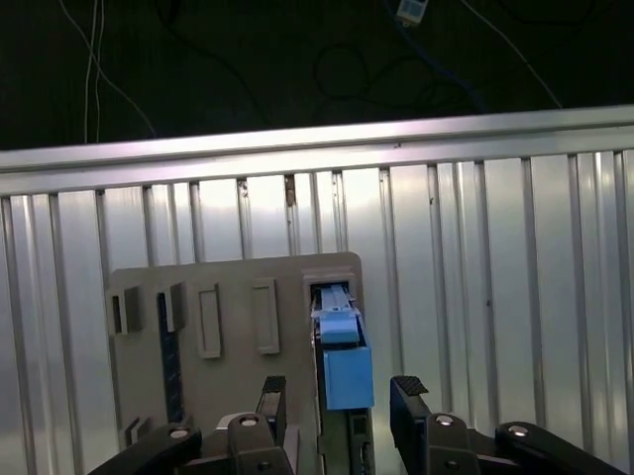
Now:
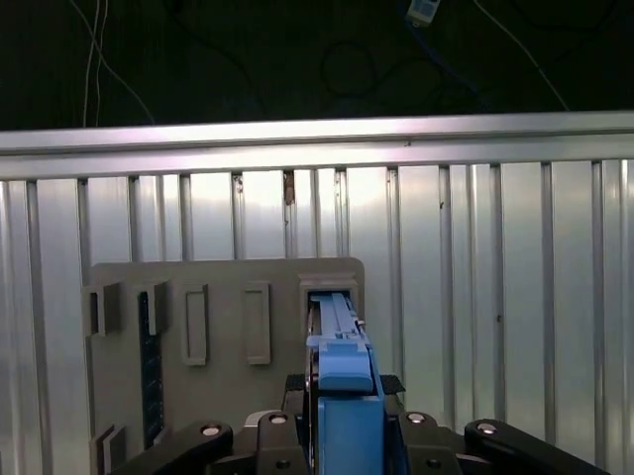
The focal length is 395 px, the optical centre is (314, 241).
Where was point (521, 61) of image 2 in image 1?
[510, 57]
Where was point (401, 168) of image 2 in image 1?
[393, 168]
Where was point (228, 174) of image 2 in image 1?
[233, 180]
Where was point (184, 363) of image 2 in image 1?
[201, 356]
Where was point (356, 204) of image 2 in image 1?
[352, 203]
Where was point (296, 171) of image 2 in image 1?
[296, 175]
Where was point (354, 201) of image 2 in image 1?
[350, 200]
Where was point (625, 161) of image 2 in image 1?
[598, 154]
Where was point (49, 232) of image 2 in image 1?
[70, 240]
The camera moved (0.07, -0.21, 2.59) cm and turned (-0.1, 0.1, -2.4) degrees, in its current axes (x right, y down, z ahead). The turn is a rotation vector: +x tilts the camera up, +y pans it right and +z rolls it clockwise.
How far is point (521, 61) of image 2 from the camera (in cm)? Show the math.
In image 1: (510, 57)
Lens distortion: small
Corrected for the turn = (510, 57) rotated by (0.1, -0.1, 2.4) degrees = (517, 65)
Shift in x = 517 - 521 = -4 px, too small to triangulate
Estimated depth ~ 111.0 cm
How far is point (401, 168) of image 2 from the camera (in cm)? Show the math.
In image 1: (393, 168)
Lens distortion: small
Corrected for the turn = (393, 168) rotated by (0.1, -0.1, 2.4) degrees = (395, 171)
Shift in x = 395 - 401 = -6 px, too small to triangulate
Estimated depth ~ 30.1 cm
